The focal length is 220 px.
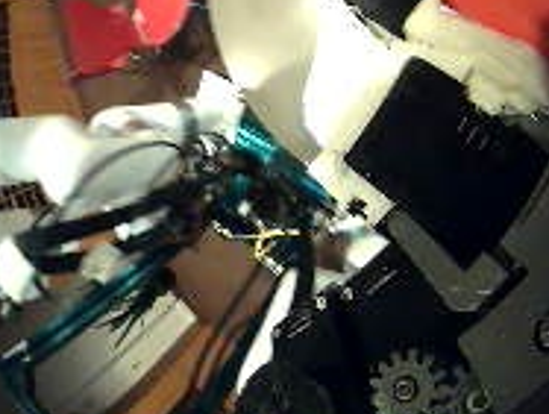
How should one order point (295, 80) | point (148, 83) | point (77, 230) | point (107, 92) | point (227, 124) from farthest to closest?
1. point (107, 92)
2. point (148, 83)
3. point (227, 124)
4. point (295, 80)
5. point (77, 230)

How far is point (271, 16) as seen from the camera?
1.022 ft

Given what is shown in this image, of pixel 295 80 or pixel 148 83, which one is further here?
pixel 148 83

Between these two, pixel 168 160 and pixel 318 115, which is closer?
pixel 168 160

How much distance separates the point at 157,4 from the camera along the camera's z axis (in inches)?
27.50

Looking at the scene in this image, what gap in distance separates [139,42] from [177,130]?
36.19 inches

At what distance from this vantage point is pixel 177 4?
66.8 centimetres

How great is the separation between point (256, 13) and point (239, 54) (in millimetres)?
90

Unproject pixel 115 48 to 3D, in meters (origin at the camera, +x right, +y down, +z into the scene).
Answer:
(-0.743, -0.676, 0.706)

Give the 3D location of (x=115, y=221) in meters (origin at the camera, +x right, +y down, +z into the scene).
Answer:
(-0.174, 0.026, 0.220)

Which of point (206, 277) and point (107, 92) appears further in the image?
point (206, 277)

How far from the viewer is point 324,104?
1.178ft

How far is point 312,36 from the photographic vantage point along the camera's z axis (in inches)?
12.16

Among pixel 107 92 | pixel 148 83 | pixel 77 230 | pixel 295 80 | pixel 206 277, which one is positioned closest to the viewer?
pixel 77 230

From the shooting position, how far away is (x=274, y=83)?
1.247ft

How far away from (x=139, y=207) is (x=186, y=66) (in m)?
1.426

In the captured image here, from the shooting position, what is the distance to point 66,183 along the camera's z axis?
17.8cm

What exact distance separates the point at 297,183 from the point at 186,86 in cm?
125.8

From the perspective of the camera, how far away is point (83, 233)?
188mm

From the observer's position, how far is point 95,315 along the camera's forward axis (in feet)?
1.353

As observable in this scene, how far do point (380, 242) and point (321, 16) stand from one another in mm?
385

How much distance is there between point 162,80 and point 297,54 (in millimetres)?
1506

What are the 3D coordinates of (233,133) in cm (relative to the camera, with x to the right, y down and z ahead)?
(-10.8, -18.7, 55.4)
